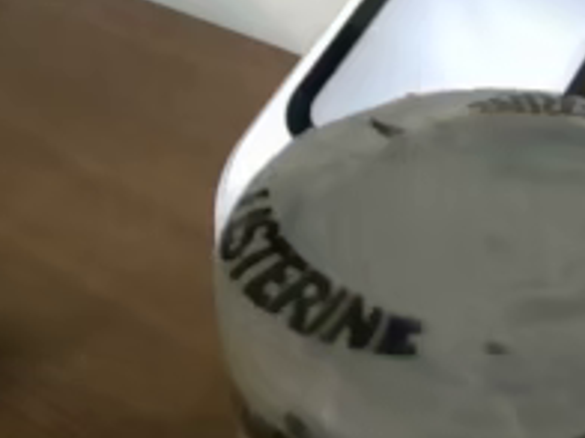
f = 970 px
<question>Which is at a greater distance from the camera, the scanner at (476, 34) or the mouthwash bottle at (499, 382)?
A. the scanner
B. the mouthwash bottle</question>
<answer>A</answer>
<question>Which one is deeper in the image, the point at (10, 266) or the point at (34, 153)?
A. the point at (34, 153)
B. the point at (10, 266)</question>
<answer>A</answer>
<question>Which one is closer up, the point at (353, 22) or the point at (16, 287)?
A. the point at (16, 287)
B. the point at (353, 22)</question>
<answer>B</answer>
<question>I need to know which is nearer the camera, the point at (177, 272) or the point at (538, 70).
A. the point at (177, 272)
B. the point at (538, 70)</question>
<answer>B</answer>
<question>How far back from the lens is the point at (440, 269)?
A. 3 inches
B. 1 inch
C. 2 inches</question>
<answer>C</answer>
